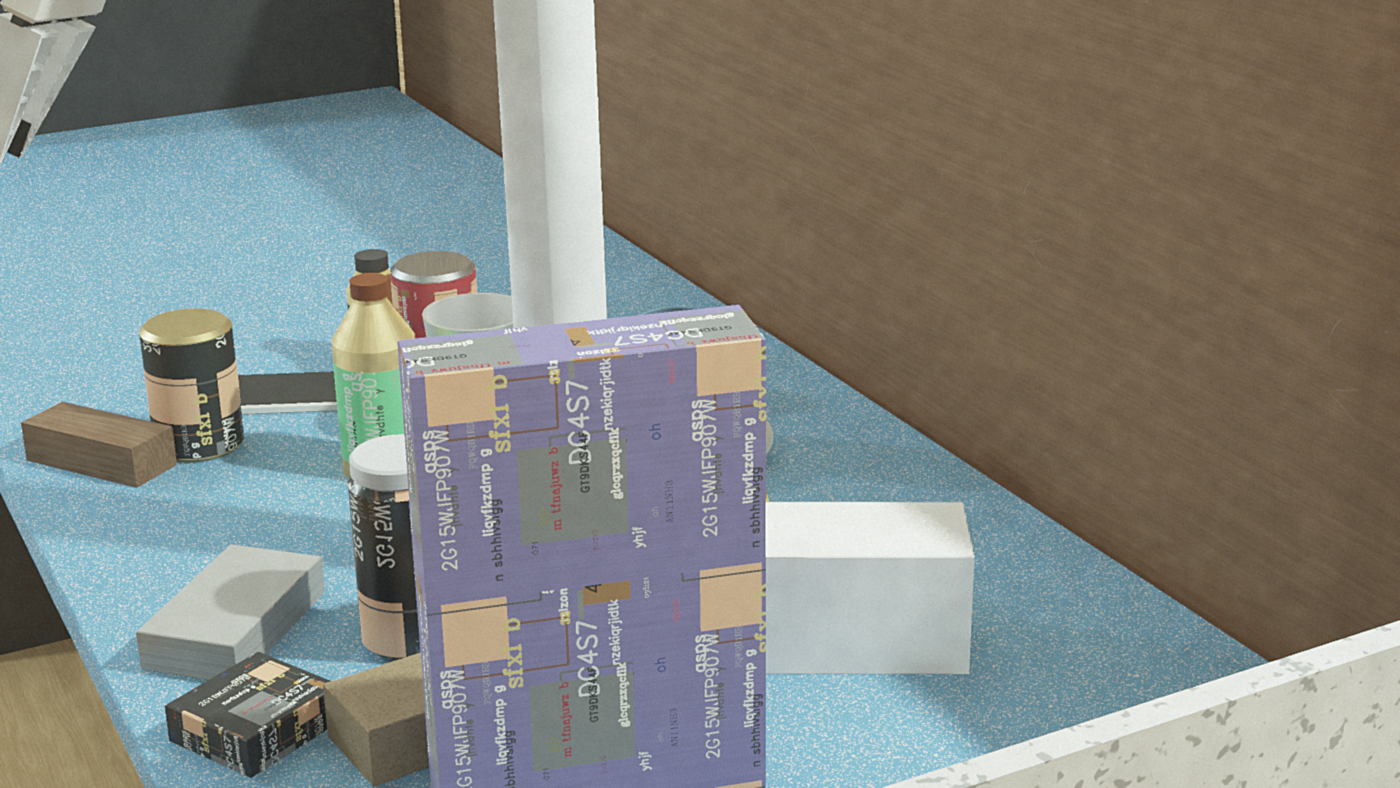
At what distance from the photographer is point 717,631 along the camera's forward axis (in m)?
1.209

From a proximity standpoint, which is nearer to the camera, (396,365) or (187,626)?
(187,626)

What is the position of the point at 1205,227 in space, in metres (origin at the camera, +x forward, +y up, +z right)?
(1.398, 0.112, 0.341)

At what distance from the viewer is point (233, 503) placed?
1630 mm

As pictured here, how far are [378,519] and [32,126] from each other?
387mm

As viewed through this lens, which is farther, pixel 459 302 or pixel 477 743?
pixel 459 302

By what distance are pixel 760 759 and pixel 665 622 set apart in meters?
0.118

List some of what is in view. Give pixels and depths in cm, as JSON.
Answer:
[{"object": "can", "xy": [193, 381], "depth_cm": 166.9}]

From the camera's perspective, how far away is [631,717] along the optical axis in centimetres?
121.7

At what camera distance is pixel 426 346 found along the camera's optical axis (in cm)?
114.0

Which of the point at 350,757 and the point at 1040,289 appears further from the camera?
the point at 1040,289

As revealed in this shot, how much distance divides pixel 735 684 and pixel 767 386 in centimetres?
63.0

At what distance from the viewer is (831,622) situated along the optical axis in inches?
53.77

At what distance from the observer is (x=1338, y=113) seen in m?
1.267

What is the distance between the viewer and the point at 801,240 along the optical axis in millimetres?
1905

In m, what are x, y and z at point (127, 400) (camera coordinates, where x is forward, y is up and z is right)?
(1.820, -0.006, -0.502)

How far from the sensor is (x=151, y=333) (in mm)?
1666

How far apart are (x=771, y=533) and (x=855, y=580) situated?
0.066 metres
